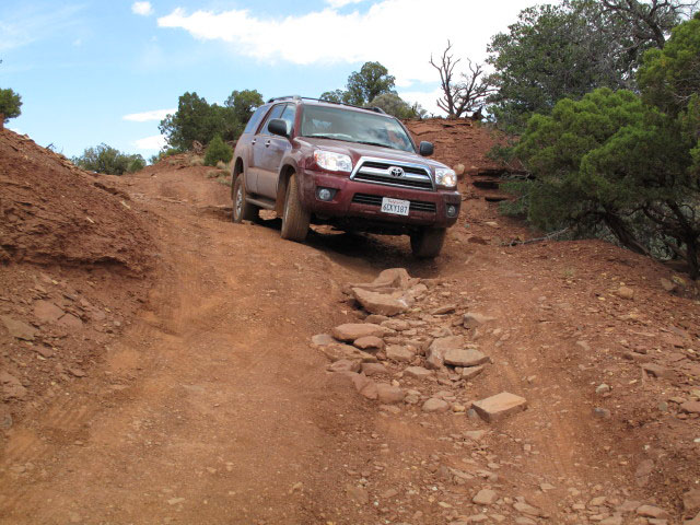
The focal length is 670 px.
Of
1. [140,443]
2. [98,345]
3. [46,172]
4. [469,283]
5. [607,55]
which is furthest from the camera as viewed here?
[607,55]

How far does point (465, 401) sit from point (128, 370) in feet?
7.69

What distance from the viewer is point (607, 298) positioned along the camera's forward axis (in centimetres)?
644

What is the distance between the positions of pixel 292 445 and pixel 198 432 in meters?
0.54

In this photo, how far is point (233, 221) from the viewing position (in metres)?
10.9

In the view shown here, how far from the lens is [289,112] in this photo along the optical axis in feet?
30.3

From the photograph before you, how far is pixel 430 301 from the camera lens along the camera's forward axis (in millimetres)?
6930

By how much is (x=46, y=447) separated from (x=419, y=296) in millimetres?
4352

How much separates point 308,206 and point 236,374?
3.38 metres

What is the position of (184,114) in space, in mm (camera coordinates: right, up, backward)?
(-7699, 6886, -31297)

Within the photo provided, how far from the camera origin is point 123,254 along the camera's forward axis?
5867 mm

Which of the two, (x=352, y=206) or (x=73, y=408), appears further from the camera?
(x=352, y=206)

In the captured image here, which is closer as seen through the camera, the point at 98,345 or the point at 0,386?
the point at 0,386

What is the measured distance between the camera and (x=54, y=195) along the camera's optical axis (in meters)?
5.78

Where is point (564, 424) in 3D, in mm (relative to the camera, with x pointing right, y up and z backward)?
(1390, -1050, -4355)

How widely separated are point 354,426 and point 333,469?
626mm

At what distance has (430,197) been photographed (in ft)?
26.1

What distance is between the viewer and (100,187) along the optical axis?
295 inches

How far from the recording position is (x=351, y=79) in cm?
3497

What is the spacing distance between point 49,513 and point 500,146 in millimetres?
14272

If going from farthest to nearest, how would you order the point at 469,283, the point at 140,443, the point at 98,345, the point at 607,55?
the point at 607,55 > the point at 469,283 > the point at 98,345 > the point at 140,443

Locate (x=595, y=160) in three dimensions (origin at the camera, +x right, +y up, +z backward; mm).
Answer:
(3178, 1324, -8719)
